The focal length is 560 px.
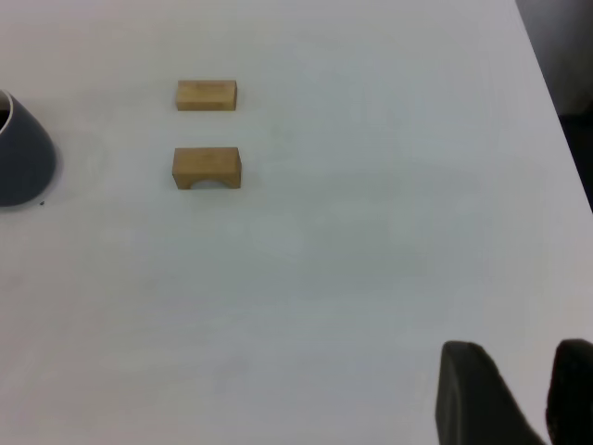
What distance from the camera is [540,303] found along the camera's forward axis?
1.628 feet

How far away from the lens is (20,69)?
25.03 inches

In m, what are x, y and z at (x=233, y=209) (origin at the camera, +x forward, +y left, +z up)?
(0.546, 0.057, 0.018)

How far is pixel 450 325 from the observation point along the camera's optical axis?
1.600 ft

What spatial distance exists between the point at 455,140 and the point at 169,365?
35.7 cm

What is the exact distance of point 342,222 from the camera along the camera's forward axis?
0.537m

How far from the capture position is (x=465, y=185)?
1.822 feet

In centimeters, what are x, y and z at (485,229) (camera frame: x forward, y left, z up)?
(53.2, -18.2, -0.2)

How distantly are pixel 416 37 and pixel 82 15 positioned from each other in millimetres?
394

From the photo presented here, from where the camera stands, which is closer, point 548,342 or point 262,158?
point 548,342

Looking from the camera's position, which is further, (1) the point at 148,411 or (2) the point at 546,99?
(2) the point at 546,99

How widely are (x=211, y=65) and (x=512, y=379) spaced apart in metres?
0.444

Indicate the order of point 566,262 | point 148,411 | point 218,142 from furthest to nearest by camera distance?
point 218,142 → point 566,262 → point 148,411

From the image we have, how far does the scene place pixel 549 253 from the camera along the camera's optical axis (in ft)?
1.704

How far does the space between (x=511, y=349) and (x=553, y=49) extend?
689 millimetres

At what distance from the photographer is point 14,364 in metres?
0.475

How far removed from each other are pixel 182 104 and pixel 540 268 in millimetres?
390

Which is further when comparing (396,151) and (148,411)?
(396,151)

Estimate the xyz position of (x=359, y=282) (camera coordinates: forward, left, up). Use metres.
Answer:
(0.508, -0.060, -0.050)

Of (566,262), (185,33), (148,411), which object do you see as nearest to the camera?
(148,411)

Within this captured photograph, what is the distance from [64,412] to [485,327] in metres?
0.356

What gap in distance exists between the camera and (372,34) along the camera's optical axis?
2.153 ft

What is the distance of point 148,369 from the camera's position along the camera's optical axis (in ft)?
1.549
